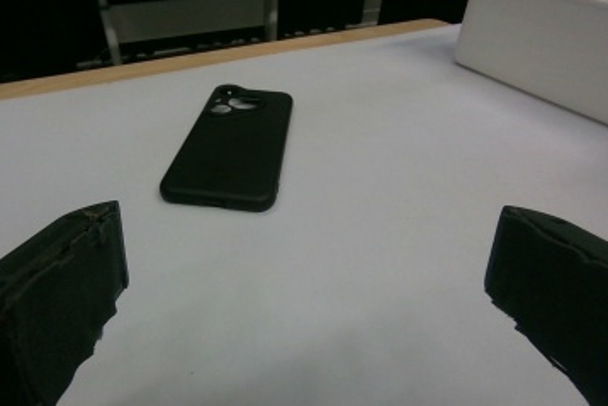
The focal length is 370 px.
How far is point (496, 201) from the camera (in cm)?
25.7
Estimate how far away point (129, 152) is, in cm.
28.8
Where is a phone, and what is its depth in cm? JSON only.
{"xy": [225, 169], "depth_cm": 25.8}
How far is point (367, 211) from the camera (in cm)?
24.5
